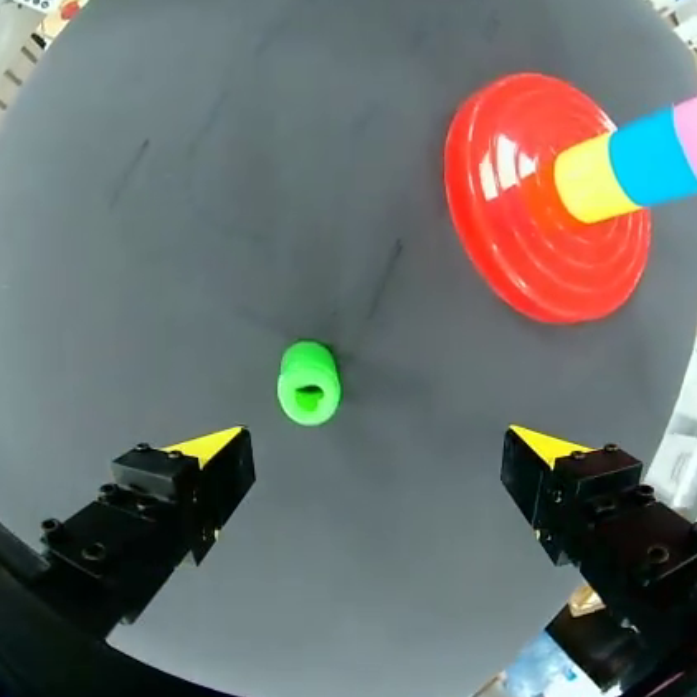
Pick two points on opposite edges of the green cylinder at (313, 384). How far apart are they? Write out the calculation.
True size ≈ 2.4 cm
Edges: (276, 384), (341, 384)
Apparent size = 341 - 276 = 65 px
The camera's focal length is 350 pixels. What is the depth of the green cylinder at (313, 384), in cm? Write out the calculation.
Depth = focal length × true size / apparent size = 350 × 2.4 / 65 = 12.9 cm
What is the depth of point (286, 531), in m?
0.175
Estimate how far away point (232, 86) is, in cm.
16.1
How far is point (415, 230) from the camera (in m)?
0.187
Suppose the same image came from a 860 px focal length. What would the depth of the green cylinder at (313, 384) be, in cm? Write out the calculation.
Depth = focal length × true size / apparent size = 860 × 2.4 / 65 = 31.8 cm
